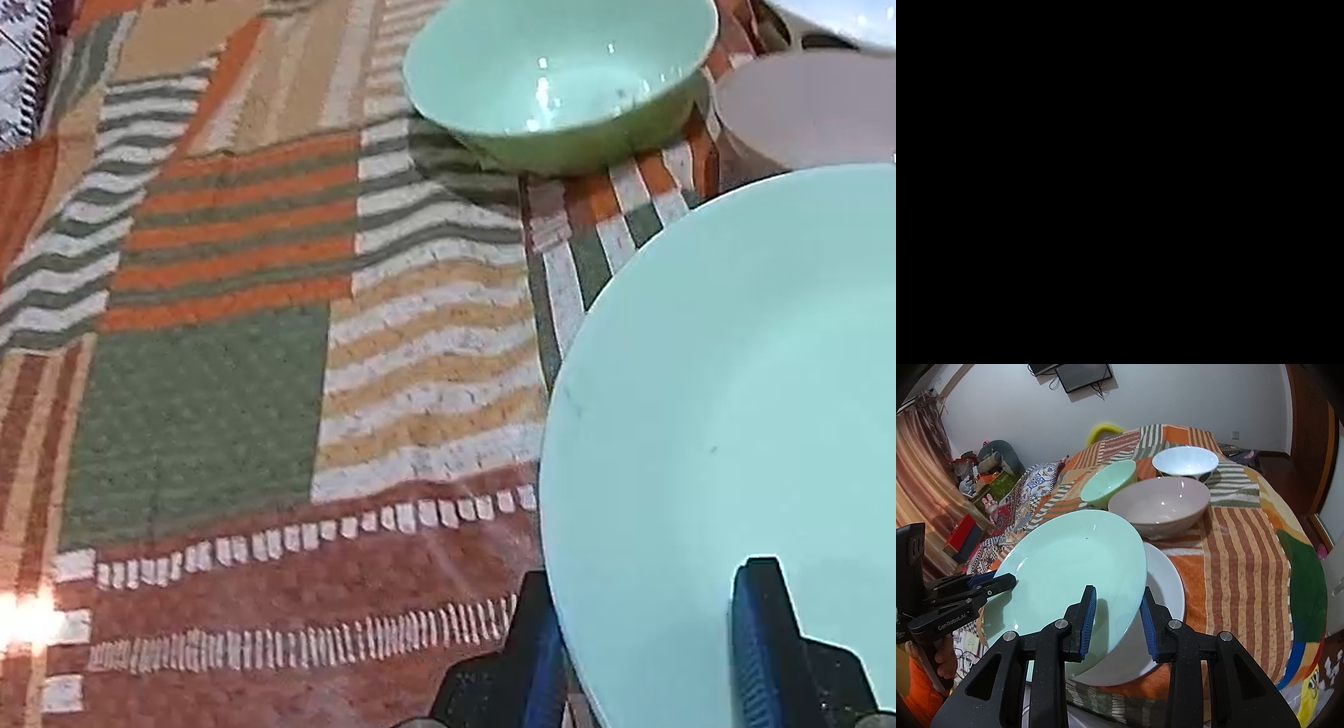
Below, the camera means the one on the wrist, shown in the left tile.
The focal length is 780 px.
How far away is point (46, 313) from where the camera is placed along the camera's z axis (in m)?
0.346

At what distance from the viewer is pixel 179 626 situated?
0.237 meters

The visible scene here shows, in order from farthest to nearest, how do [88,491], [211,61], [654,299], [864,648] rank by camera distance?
[211,61], [88,491], [654,299], [864,648]

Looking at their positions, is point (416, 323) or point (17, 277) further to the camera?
point (17, 277)

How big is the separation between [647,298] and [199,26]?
0.558 m

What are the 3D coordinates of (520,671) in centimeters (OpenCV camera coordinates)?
(0.8, 3.8, 9.2)

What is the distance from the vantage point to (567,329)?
264 millimetres

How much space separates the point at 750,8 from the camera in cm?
38.0

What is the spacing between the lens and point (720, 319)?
0.149 metres

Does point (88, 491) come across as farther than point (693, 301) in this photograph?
Yes

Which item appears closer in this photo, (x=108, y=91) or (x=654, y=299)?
(x=654, y=299)

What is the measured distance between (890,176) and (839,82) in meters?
0.177

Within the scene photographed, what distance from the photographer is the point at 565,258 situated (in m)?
0.298

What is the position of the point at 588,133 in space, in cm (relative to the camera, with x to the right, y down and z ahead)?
(5.3, -9.1, 29.5)

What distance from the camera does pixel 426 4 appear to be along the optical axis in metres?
0.479

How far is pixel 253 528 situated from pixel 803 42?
328 millimetres

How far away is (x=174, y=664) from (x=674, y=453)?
18.0 cm

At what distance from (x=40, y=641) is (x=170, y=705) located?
0.064 metres

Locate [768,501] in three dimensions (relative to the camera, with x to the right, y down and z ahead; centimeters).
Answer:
(5.6, 2.5, 13.0)

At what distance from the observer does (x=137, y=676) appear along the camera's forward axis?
0.747 feet

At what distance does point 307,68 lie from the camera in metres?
0.443

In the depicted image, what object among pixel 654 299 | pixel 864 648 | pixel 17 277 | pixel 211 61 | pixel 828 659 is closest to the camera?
pixel 828 659

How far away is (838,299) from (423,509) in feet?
0.466
